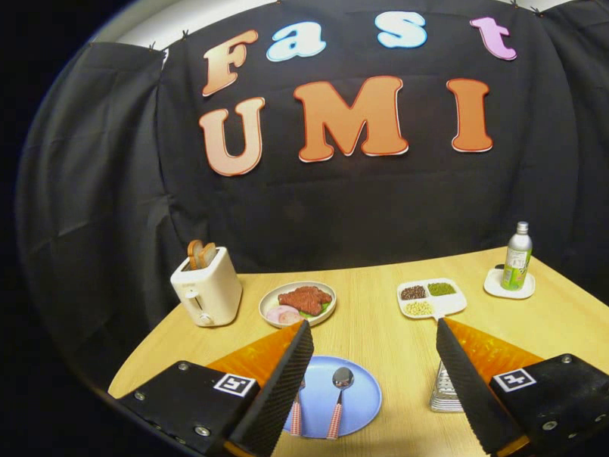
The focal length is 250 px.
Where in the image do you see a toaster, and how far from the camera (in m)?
(206, 289), 0.521 m

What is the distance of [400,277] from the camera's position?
0.634 m

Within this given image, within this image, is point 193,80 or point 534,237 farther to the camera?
point 193,80

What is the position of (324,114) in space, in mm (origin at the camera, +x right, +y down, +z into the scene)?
(41, -406, 701)

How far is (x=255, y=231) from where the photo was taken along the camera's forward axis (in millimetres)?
918

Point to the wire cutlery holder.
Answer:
(445,396)

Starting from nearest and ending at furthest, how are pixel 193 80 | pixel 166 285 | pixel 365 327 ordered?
pixel 365 327
pixel 193 80
pixel 166 285

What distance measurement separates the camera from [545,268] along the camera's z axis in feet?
1.392

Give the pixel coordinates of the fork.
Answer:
(296,416)

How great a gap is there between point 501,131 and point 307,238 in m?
0.807

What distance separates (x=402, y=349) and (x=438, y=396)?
17.3cm

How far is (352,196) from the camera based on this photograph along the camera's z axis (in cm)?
77.7

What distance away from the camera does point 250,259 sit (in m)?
0.976

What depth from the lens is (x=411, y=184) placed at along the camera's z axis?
0.717 m

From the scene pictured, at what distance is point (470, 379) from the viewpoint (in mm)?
64

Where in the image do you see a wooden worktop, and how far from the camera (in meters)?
[374,332], 0.449 meters

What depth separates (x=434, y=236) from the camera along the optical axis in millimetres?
757

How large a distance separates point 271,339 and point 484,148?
33.46 inches

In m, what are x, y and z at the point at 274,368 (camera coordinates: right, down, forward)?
(-0.018, 0.070, 0.093)

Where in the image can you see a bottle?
(517, 256)

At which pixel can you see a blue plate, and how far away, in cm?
(360, 401), 28.1 cm

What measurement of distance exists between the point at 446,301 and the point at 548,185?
0.676 m

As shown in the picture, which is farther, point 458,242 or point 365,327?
point 458,242
